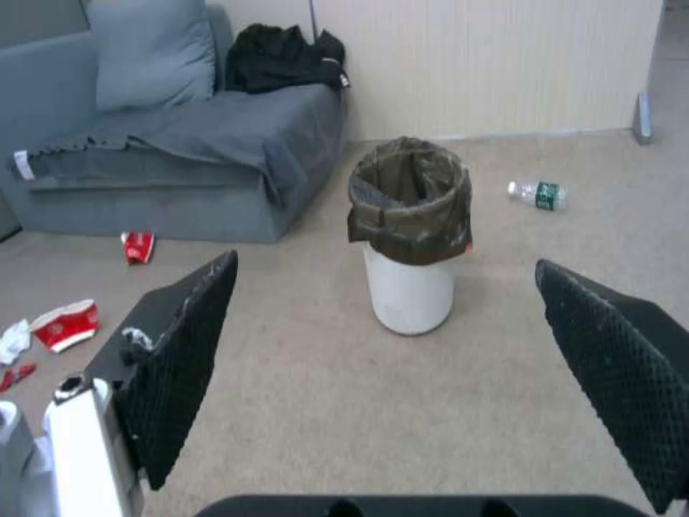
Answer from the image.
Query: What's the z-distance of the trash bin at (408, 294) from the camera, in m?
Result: 0.75m.
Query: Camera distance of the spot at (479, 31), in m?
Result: 1.43m.
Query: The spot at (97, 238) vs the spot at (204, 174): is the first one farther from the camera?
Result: Yes.
